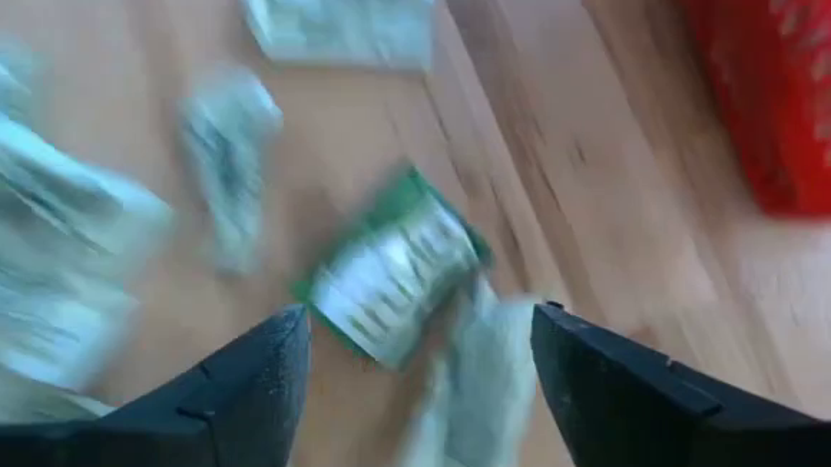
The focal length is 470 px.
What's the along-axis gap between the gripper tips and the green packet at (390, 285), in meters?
About 0.018 meters along the axis.
